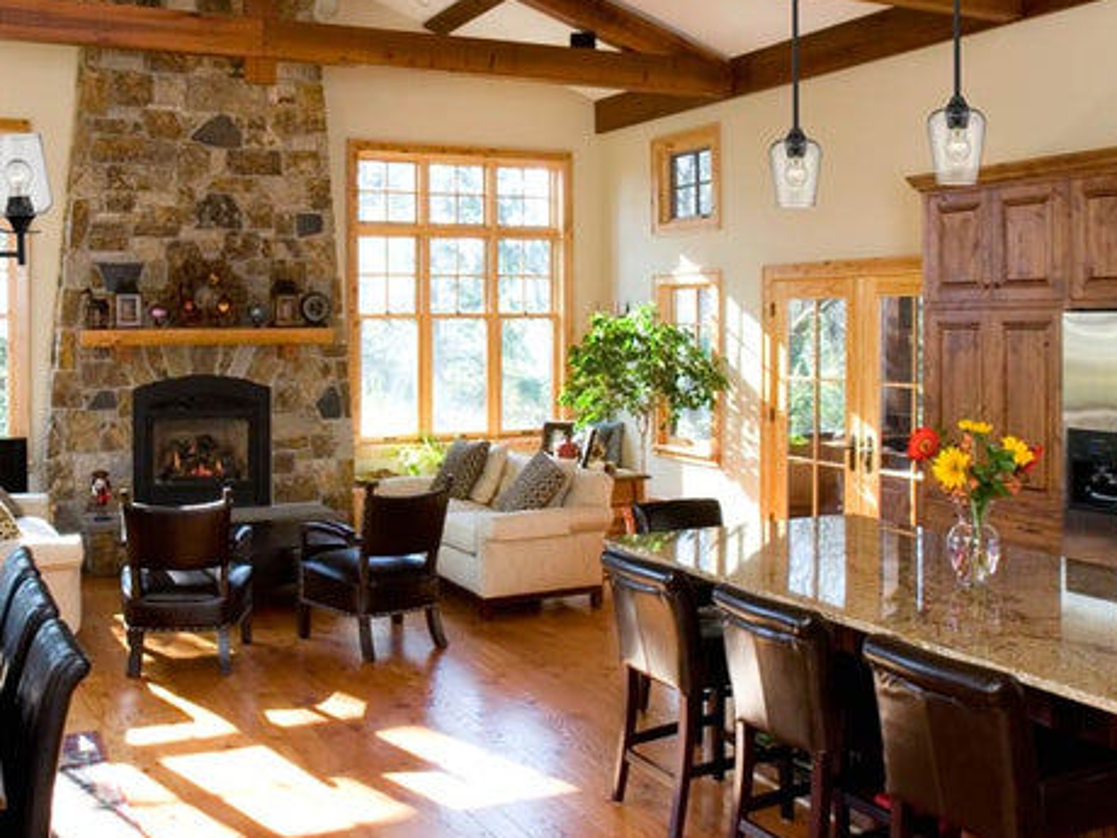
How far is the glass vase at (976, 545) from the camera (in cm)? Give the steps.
Opposite edges: (962, 505), (962, 583)
Physical span: about 24.3 cm
Span in pixels = 583 - 505 = 78 px
Focal length: about 1380 px
Depth = focal length * physical span / span in pixels = 1380 * 24.3 / 78 = 429.9 cm
